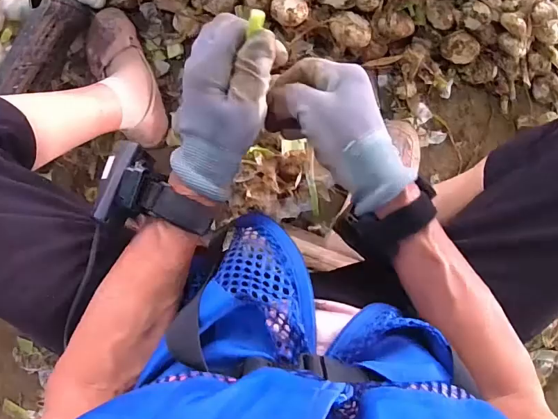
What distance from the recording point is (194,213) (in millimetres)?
302

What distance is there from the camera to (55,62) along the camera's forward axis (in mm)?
617

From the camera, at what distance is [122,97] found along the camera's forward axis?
53.3 cm

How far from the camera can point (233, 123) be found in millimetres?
286

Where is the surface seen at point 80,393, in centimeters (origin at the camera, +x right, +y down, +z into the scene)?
(-14.2, 13.1, 26.5)

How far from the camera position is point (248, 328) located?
0.967 ft

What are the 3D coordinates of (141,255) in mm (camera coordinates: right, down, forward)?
(-101, 34, 306)

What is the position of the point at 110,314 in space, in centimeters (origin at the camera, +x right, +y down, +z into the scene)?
(-12.3, 7.6, 29.0)

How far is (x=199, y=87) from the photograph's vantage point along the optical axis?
287 mm

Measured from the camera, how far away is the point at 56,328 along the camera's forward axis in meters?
0.32

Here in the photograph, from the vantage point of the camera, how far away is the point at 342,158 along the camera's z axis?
294mm

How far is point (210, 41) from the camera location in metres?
0.29
